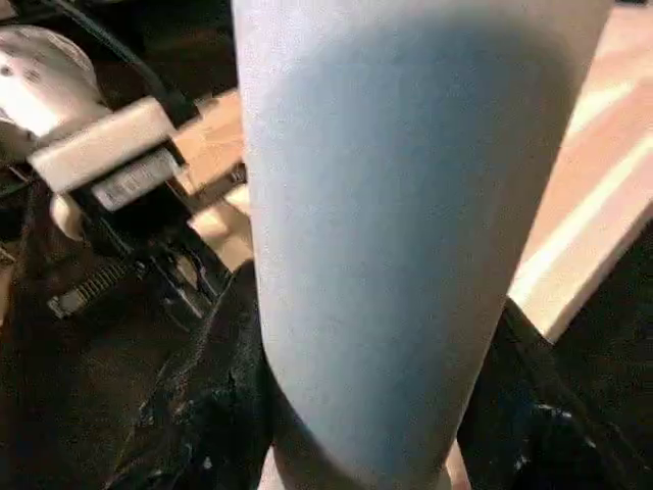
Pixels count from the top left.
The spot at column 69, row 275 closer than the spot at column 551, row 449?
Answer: no
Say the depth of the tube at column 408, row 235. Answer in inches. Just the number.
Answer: 1.9
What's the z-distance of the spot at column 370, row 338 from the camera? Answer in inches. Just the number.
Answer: 2.2
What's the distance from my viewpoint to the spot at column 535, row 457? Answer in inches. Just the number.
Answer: 2.4
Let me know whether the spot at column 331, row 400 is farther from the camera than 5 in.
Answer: no
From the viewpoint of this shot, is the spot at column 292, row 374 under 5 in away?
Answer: yes
